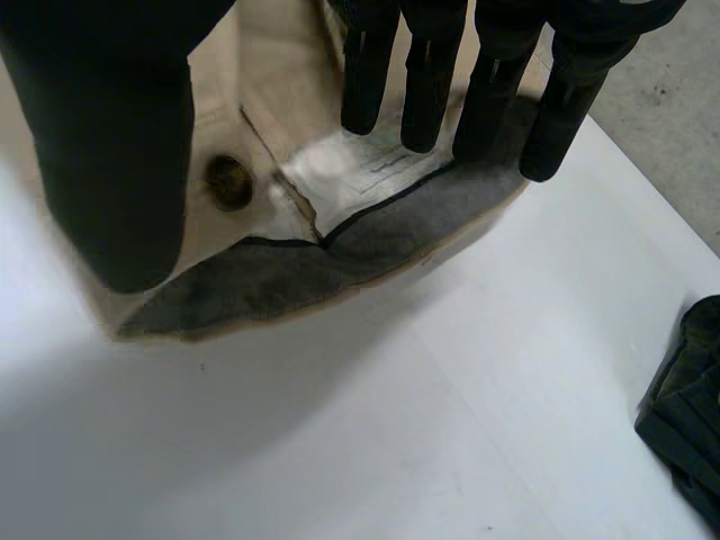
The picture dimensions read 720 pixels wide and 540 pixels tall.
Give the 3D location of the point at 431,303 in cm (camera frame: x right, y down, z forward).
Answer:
(4.1, 2.0, 24.0)

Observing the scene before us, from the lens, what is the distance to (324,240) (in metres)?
0.223

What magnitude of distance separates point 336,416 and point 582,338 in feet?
0.658

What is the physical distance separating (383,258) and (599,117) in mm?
539

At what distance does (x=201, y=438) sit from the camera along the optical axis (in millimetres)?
148

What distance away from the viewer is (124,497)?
0.424 feet

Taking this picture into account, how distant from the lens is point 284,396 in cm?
17.1

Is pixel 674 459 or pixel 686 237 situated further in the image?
pixel 686 237

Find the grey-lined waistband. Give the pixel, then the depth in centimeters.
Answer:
(338, 259), 21.8 centimeters

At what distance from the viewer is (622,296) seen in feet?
1.179

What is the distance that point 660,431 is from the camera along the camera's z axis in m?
0.264

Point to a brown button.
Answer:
(230, 179)

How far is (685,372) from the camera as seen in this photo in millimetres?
305

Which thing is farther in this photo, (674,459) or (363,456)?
(674,459)

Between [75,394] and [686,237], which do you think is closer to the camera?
[75,394]

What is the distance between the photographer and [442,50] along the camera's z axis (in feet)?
0.415

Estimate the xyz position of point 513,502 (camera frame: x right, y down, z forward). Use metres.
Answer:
(0.071, 0.107, 0.199)

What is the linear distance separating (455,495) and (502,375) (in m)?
0.075

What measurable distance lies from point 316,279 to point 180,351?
2.57 inches
